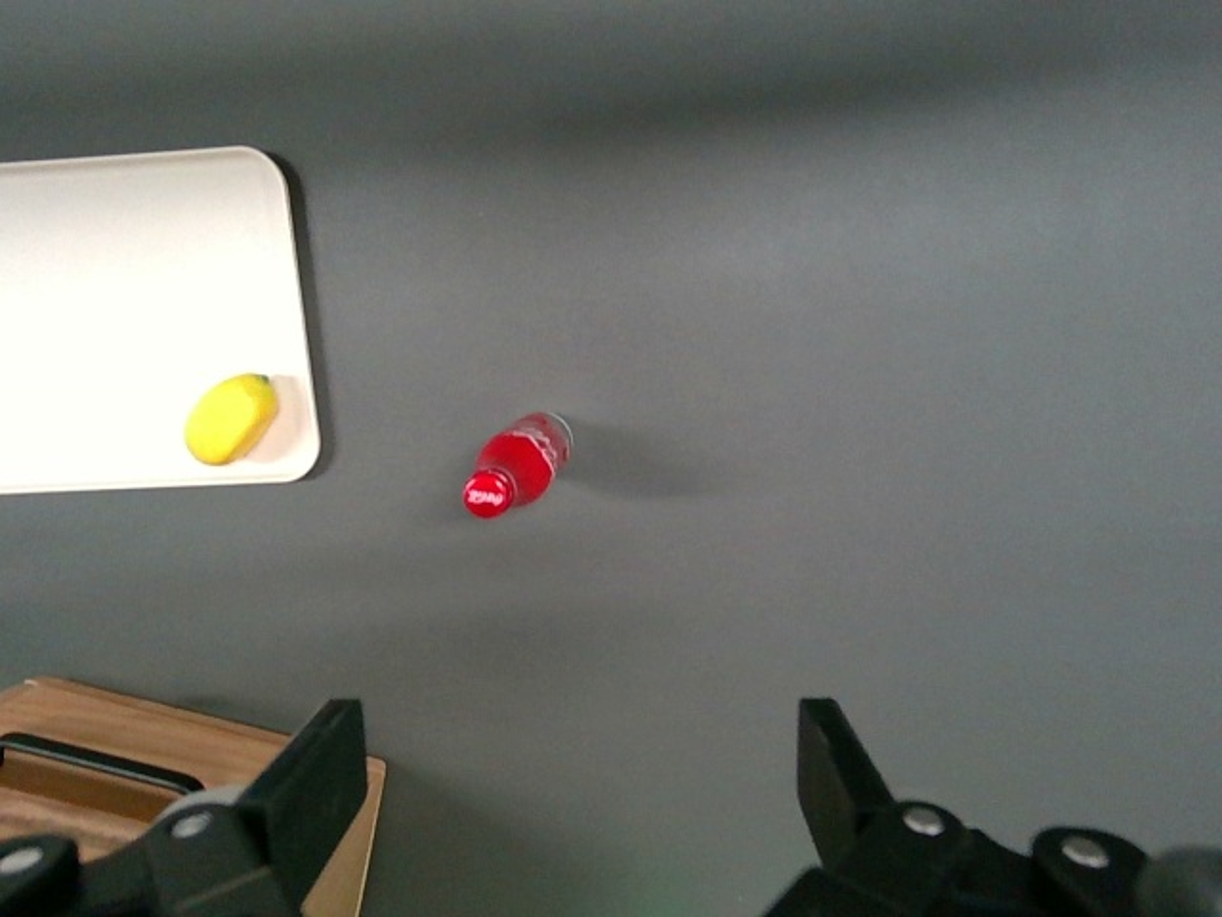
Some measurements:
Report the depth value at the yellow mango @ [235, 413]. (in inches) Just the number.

22.5

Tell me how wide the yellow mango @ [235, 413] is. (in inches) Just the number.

2.1

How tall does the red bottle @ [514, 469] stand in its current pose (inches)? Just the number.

7.3

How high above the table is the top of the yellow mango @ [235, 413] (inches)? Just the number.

1.8

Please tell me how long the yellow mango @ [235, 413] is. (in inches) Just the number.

3.2

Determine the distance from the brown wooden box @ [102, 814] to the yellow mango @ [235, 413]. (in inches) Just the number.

12.2

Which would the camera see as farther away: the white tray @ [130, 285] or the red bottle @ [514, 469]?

white tray

